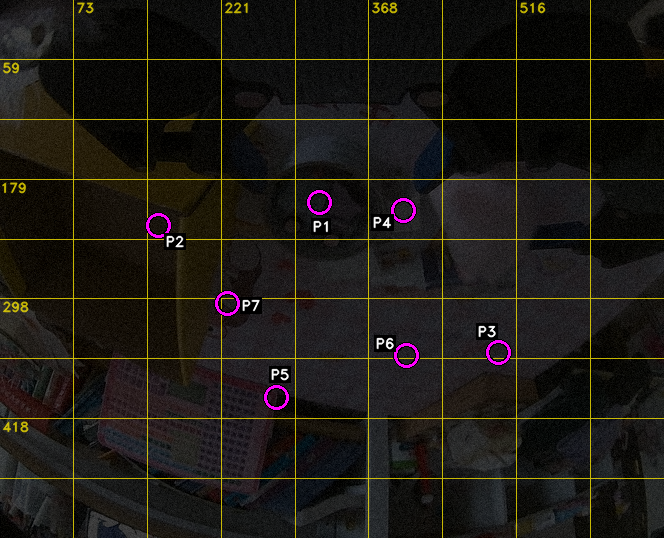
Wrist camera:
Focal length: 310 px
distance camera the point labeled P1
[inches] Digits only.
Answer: 8.0
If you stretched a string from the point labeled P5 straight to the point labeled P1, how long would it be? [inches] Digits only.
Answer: 16.5
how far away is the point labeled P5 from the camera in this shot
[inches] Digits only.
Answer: 19.7
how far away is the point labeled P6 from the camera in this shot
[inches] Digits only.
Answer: 16.0
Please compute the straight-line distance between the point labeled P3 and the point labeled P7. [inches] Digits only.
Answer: 14.8
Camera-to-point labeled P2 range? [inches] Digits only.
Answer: 10.5
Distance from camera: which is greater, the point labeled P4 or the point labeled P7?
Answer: point labeled P7
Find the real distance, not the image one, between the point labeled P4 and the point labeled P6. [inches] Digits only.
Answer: 9.9
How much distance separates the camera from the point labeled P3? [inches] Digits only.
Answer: 15.7
